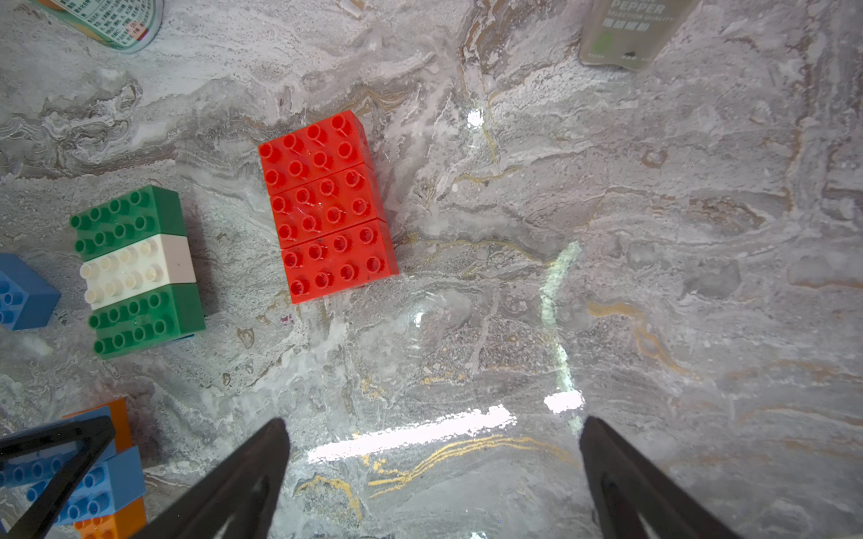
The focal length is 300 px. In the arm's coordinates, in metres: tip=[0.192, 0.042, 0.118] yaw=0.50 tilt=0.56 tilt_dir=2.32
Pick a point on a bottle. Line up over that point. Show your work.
Bottle: pixel (630, 28)
Spot straight below the gripper: (458, 357)
Offset right in the image ~ 0.093 m
Offset up in the image ~ 0.172 m
Image right, in the arm's axes = (cos(yaw), sin(yaw)) = (cos(0.50), sin(0.50)) = (0.878, 0.479)
Image up, in the arm's axes = (-sin(yaw), cos(yaw)) = (-0.479, 0.878)
Move = offset right * image right + offset up * image up = 0.093 * (0.878, 0.479) + 0.172 * (-0.479, 0.878) = (-0.001, 0.196) m
Goal = tip + move = (0.192, 0.042) + (-0.001, 0.196) = (0.191, 0.238) m
Distance to move = sqrt((-0.001)**2 + 0.196**2) = 0.196 m
Already lined up (within 0.02 m)? 0.196 >= 0.02, so no
